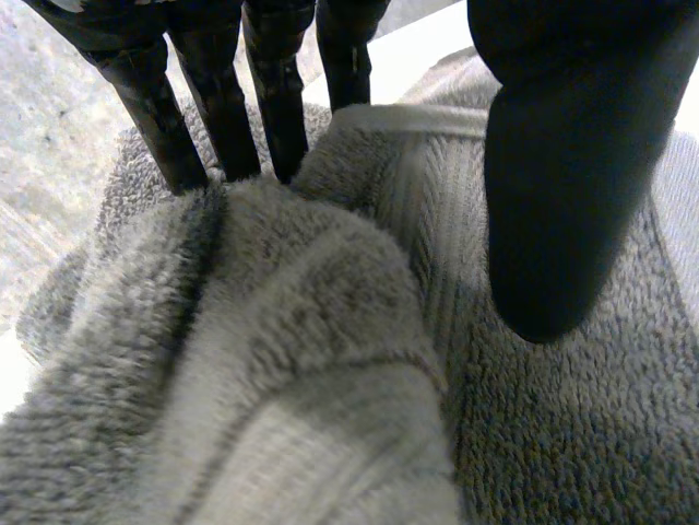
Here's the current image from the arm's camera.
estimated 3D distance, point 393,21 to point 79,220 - 29.9 inches
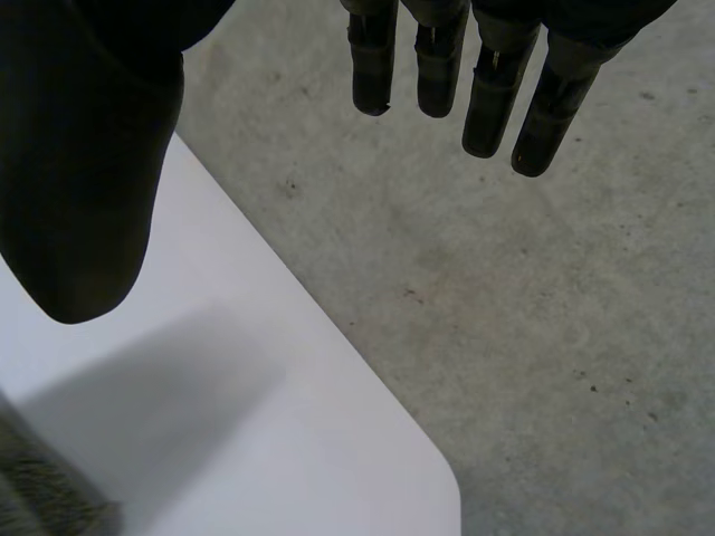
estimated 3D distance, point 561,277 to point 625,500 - 12.0 inches
